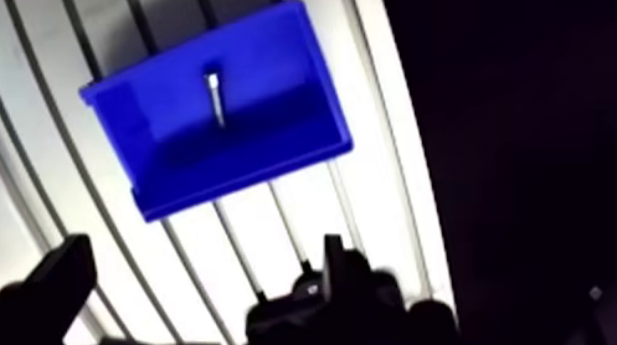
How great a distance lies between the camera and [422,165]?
15.28 inches

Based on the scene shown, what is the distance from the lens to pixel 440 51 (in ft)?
3.847

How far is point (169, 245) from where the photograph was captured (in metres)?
0.403

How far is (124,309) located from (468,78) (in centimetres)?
105.9

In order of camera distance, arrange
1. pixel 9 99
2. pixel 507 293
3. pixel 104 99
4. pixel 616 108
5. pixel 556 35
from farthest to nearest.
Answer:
pixel 507 293 → pixel 616 108 → pixel 556 35 → pixel 9 99 → pixel 104 99

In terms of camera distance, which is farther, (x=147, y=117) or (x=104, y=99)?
(x=147, y=117)

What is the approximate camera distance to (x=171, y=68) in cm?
34.1

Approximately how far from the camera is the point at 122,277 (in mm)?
414

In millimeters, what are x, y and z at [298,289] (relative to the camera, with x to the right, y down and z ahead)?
(-9, 104, 416)

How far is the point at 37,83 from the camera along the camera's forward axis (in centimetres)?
34.0

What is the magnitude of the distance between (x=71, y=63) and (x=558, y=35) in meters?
1.282

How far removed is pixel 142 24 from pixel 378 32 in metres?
0.178

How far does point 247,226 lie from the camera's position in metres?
0.400

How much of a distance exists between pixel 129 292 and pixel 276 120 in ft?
0.729

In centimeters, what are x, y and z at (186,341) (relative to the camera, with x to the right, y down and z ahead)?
(-12.2, 17.0, 44.6)

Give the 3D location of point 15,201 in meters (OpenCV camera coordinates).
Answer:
(-0.262, 0.024, 0.368)

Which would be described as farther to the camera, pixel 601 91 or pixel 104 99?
pixel 601 91

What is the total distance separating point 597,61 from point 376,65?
124.1 centimetres

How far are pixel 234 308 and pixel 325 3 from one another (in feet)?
0.930

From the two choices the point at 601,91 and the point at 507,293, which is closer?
the point at 601,91

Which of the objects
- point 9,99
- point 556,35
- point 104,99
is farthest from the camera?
point 556,35

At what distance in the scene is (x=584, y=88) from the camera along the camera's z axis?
125.6 centimetres

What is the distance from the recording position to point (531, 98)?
124.3 centimetres
